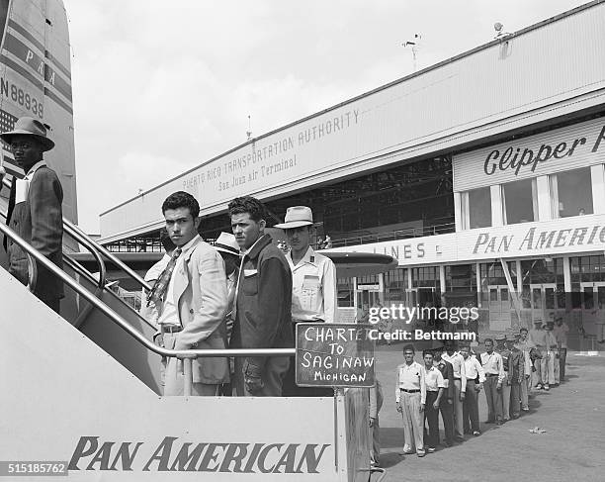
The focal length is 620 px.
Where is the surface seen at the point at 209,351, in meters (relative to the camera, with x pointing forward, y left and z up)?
(2.93, 0.44, -0.53)

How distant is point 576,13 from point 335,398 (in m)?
19.5

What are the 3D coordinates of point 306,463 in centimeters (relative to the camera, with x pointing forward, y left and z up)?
(288, -2, -104)

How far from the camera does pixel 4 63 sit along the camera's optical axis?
21.8 ft

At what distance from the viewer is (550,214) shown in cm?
2102

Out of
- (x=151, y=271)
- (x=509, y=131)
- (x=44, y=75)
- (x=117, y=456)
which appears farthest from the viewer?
(x=509, y=131)

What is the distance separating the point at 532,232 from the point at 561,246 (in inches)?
48.2

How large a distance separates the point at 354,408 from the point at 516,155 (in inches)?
801

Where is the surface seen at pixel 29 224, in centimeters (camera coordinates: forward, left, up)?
(332, 147, 9)

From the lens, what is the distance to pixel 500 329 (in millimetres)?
12852

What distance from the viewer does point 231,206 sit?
3.64 meters

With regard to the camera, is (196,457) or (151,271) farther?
(151,271)

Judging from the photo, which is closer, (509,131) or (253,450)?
(253,450)

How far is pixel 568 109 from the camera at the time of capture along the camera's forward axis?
19.2 meters

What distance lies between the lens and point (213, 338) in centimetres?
330

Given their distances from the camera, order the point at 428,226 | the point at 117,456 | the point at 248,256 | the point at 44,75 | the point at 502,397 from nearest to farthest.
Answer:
1. the point at 117,456
2. the point at 248,256
3. the point at 44,75
4. the point at 502,397
5. the point at 428,226

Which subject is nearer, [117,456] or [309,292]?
[117,456]

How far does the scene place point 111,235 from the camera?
54.2 metres

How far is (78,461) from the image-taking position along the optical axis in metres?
2.86

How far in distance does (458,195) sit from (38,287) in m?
22.4

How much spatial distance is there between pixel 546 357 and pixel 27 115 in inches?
500

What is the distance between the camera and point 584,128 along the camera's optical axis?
65.4ft

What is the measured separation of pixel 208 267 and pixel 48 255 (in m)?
0.82
